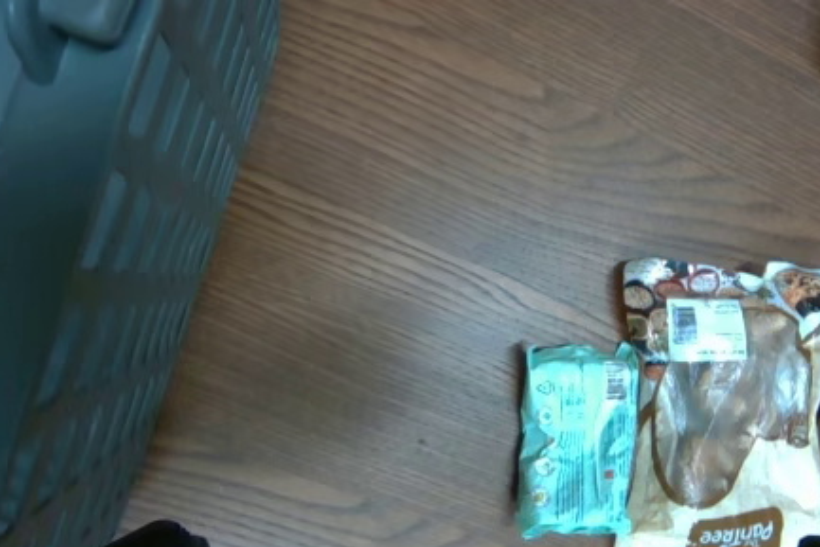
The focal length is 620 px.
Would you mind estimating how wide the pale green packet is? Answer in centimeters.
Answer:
6.9
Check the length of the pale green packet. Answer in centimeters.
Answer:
11.4
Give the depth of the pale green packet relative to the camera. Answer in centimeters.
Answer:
38.1
